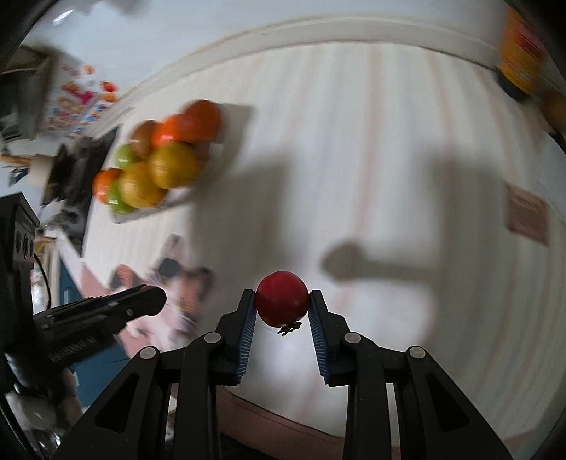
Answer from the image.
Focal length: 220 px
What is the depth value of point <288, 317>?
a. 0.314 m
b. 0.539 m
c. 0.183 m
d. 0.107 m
d
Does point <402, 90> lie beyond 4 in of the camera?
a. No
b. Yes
b
